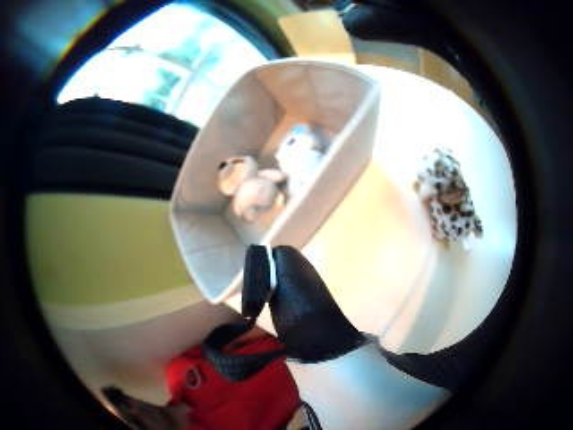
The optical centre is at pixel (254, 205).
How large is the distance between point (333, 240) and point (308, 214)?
13.9 centimetres

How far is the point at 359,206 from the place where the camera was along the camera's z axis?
23.6cm

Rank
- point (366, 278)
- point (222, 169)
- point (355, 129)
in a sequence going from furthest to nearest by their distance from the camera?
point (222, 169) > point (366, 278) > point (355, 129)

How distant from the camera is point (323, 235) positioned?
271mm

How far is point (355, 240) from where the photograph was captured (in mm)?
231

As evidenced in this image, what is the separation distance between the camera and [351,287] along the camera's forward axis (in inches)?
8.48

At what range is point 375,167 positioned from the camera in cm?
22.1

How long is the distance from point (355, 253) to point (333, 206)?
105mm

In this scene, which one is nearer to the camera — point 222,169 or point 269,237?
point 269,237

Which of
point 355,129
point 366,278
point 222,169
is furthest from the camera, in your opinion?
point 222,169

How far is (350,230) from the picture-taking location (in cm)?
24.0

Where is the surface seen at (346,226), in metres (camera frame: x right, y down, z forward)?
(0.185, 0.042, 0.246)

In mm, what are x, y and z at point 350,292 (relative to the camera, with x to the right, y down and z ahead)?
(194, 177, 215)

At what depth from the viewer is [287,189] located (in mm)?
299

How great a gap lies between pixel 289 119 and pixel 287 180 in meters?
0.182

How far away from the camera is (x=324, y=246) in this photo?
10.45 inches

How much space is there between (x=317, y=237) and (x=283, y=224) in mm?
174

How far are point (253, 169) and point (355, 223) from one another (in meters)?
0.243

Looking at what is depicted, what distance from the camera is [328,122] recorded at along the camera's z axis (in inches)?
9.59

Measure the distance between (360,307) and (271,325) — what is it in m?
0.234

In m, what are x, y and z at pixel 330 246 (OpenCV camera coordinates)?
(0.157, 0.084, 0.259)

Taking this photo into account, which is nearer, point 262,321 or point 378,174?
point 378,174

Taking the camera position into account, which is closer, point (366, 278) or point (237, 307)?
point (366, 278)
